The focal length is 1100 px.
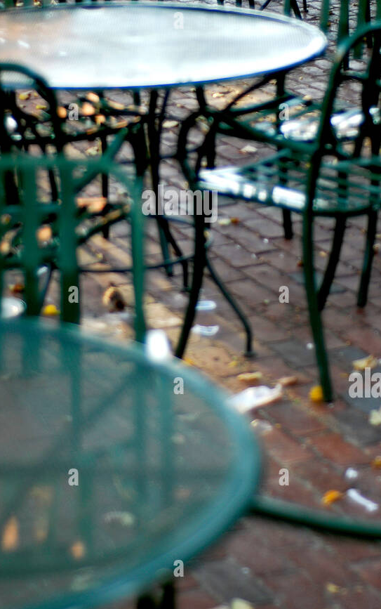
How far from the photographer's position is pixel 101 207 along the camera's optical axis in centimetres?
336

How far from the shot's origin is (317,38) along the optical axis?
11.6 ft

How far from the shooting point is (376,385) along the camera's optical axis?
11.4 ft

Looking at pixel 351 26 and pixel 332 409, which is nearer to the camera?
pixel 332 409

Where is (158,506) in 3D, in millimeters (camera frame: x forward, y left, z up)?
(1428, 41, -257)

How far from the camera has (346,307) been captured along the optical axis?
3957 mm

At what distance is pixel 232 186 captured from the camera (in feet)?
11.4

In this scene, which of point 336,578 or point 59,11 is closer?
point 336,578

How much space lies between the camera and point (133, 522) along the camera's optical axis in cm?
141

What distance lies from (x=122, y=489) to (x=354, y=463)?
171cm

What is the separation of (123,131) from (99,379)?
7.34ft

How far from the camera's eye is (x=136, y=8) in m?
3.98

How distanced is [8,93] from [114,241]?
30.2 inches

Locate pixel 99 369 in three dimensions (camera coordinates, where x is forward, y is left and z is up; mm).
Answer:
(1728, 142, -100)

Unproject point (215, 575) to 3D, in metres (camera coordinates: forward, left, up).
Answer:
(2.68, -0.06, -0.65)

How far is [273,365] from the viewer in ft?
11.8

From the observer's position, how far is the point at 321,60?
664cm

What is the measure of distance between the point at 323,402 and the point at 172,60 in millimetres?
1136

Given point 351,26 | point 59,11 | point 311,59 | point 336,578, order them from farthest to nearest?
point 351,26 > point 59,11 > point 311,59 > point 336,578

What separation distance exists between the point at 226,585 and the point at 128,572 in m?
1.37

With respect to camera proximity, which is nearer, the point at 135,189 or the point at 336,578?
the point at 135,189

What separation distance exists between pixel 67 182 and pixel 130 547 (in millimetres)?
982

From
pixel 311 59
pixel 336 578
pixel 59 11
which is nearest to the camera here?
pixel 336 578
